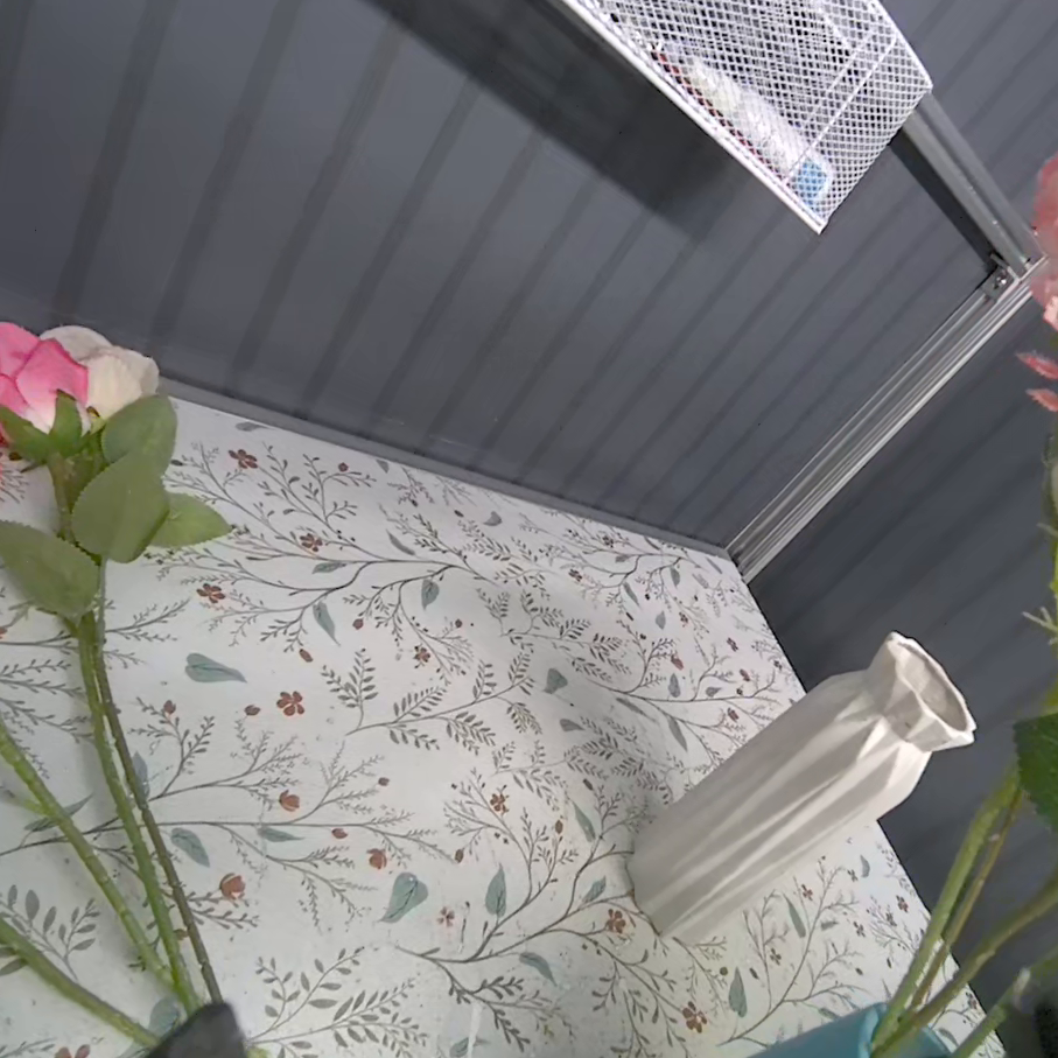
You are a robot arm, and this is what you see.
1. Left or right: which direction should I push the white vase to widen its gap from the photo's centre line?
Right
2. Suppose a sheet of paper hides the photo's right half. Would most of the white vase be hidden?
Yes
